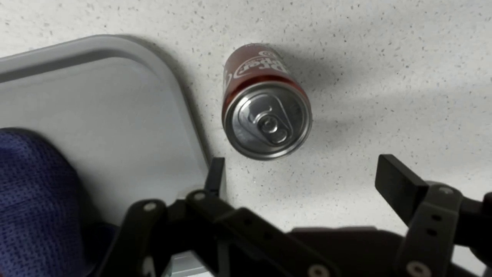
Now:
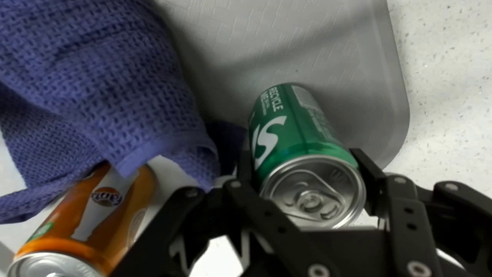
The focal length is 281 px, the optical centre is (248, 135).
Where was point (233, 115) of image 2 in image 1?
[120, 223]
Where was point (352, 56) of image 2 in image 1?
hidden
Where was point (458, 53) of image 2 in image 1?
[269, 209]
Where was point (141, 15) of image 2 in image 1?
[51, 187]
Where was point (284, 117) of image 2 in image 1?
hidden
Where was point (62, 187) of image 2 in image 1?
out of view
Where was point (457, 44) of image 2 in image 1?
[268, 204]
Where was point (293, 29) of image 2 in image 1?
[162, 185]
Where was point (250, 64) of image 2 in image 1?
[133, 198]
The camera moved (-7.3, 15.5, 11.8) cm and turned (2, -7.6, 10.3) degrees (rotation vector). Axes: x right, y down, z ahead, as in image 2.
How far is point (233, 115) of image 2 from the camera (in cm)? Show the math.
Same point in image 1: (120, 223)
Lens distortion: small
Without the rotation = (120, 223) rotated by (-2, 7.6, -10.3) degrees = (179, 247)
Disparity in y = 247 − 115 = 132 px
Pixels from centre = 247 − 135 = 112 px
Depth = (focal length × move down − pixels from centre × move ahead) ÷ disparity = (281 × 15.5 − 112 × 11.8) ÷ 132 = (4355.5 − 1321.6) ÷ 132 = 3033.9 ÷ 132 = 23.0 cm
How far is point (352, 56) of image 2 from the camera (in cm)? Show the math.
Same point in image 1: hidden, so can't triangulate
Estimated depth ≈ 21.1 cm
